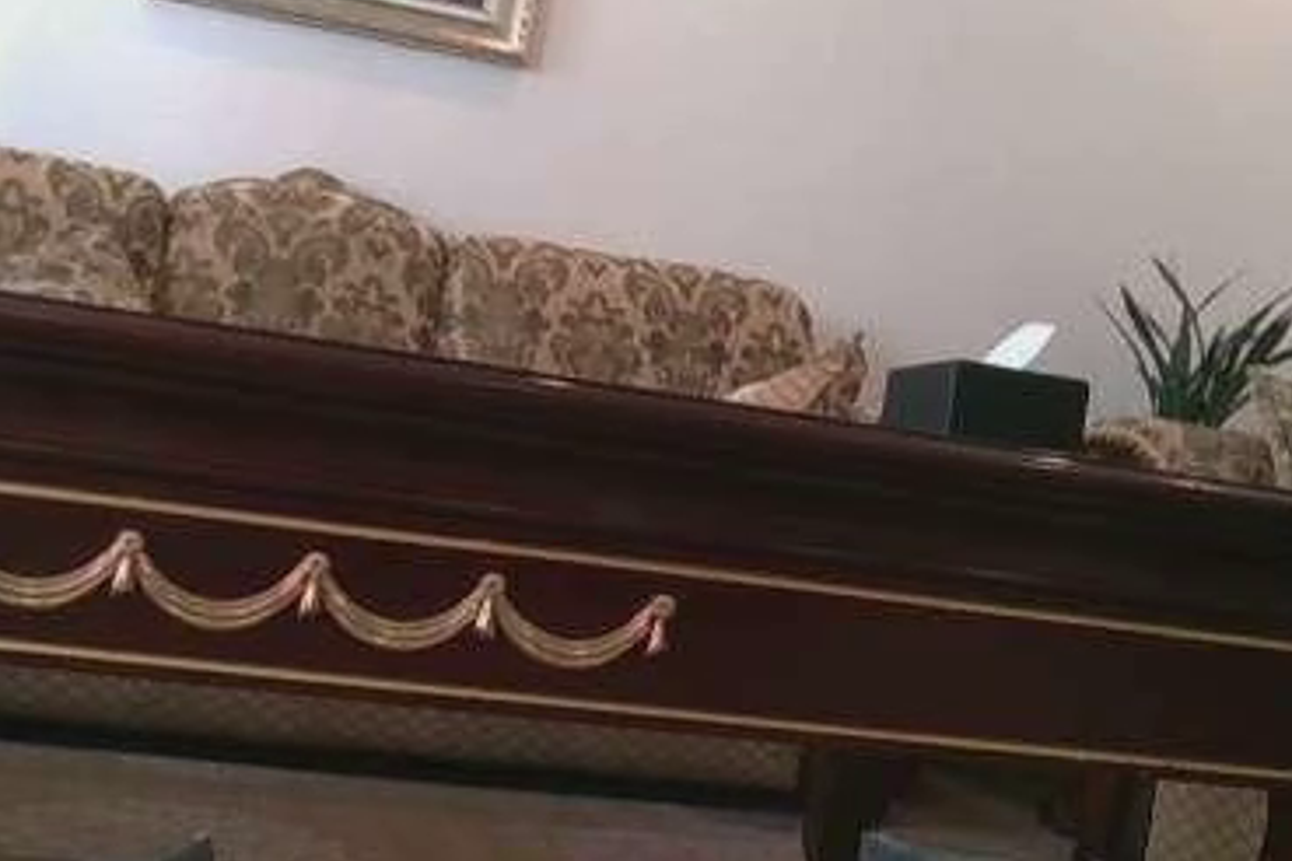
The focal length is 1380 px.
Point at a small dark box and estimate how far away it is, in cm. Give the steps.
Pixel: (968, 400)
Endpoints: (886, 389), (1083, 417)
Size in the image = √((1083 - 886)² + (417 - 389)²) = 199 px
True size ≈ 17.1 cm
Distance from the camera = focal length · true size / size in the image = 1380 · 17.1 / 199 = 118.6 cm
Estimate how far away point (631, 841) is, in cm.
183.0
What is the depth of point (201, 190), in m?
2.60
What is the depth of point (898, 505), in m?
0.88
